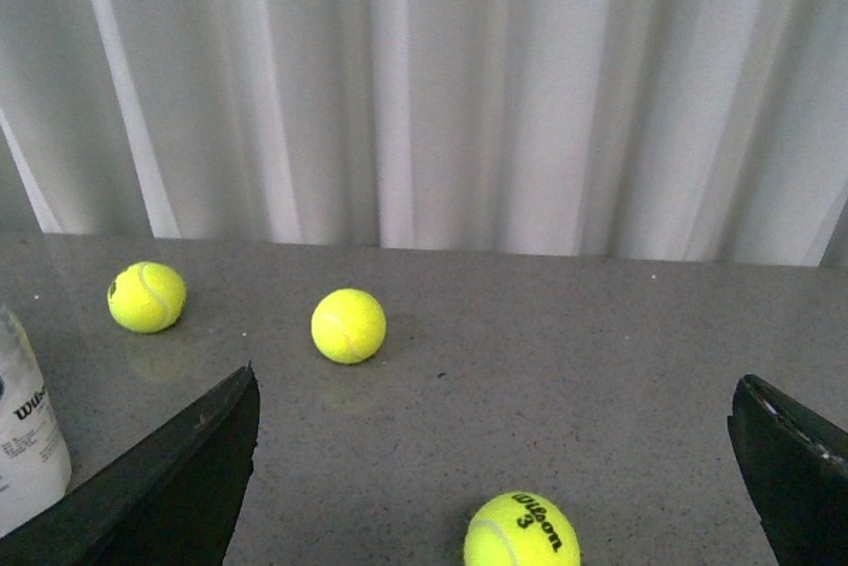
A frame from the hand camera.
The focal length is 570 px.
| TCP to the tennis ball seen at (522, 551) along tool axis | 0.11 metres |
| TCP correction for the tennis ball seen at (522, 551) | Right: 0.04 metres / down: 0.22 metres |
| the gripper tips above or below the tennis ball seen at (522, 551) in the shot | Above |
